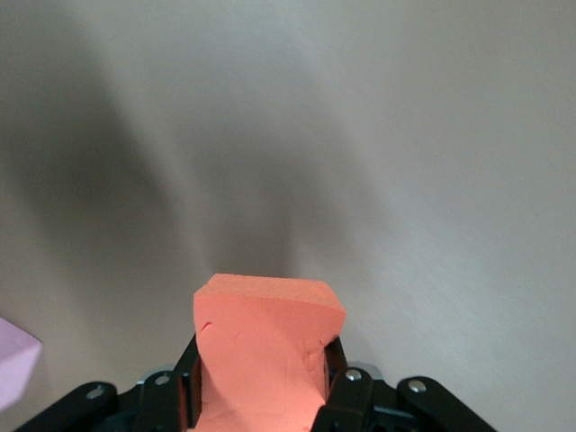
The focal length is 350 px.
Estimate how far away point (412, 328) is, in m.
0.26
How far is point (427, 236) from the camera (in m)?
0.26
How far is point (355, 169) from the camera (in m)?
0.27
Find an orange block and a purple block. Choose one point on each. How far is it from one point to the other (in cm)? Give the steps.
Orange block: pixel (265, 328), depth ~ 12.9 cm
Purple block: pixel (21, 350), depth ~ 30.3 cm
Difference across the image ~ 23.9 cm
Depth difference = 30.3 - 12.9 = 17.4 cm
Total distance = sqrt(difference across the image**2 + depth difference**2) = sqrt(23.9**2 + 17.4**2) = 29.6 cm
